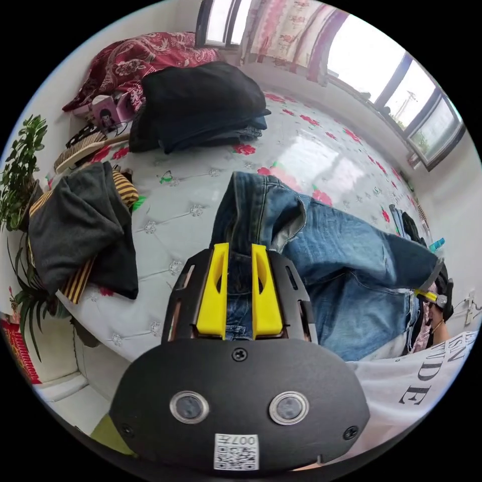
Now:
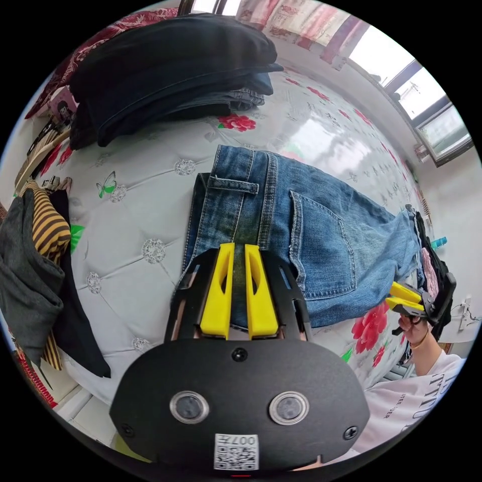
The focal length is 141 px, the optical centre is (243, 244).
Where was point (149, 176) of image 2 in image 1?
[192, 176]
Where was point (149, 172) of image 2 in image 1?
[191, 174]
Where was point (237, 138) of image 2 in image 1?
[243, 159]
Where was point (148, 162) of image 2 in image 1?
[191, 169]
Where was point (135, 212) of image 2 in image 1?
[183, 193]
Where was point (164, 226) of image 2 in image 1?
[200, 202]
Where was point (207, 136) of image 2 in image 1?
[226, 157]
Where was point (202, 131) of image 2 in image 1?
[222, 154]
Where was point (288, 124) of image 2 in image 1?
[277, 149]
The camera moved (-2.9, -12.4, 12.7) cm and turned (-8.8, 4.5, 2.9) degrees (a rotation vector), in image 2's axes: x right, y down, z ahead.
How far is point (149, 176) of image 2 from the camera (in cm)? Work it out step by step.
In image 1: (192, 176)
Lens distortion: too large to triangulate
Estimated depth ≈ 18.5 cm
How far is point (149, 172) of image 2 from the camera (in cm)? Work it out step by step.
In image 1: (191, 174)
Lens distortion: too large to triangulate
Estimated depth ≈ 18.6 cm
